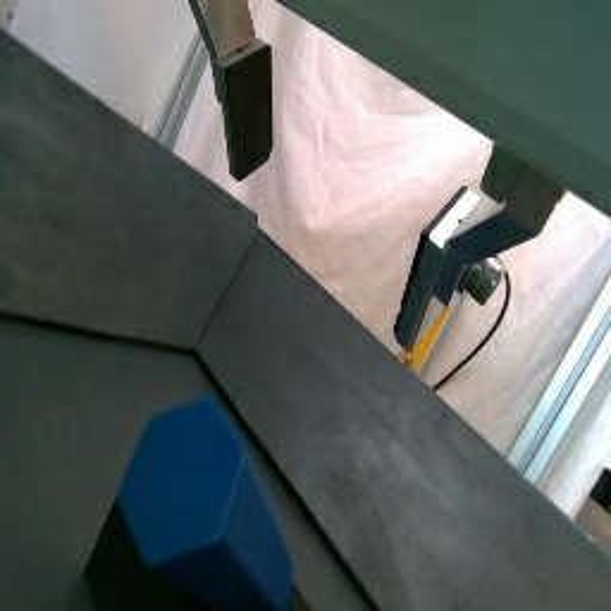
Is pixel x=99, y=29 nearer to the camera than pixel x=554, y=313, or the other way round? Answer: Pixel x=554, y=313
Can you estimate how far pixel x=175, y=292 is from pixel x=99, y=29? Answer: 67.5 cm
how far is it pixel x=402, y=254 to pixel x=402, y=497 Answer: 30.7 cm
Tell me the distance from the viewpoint to pixel x=402, y=497. Answer: 39.9 cm
Work out how far pixel x=60, y=519 is from the camera's viewpoint. Answer: 23.1 cm
Depth of pixel x=507, y=368 from the viewer? Answer: 52.3 cm
Depth estimate for pixel x=402, y=254, please. Answer: 60.8 cm
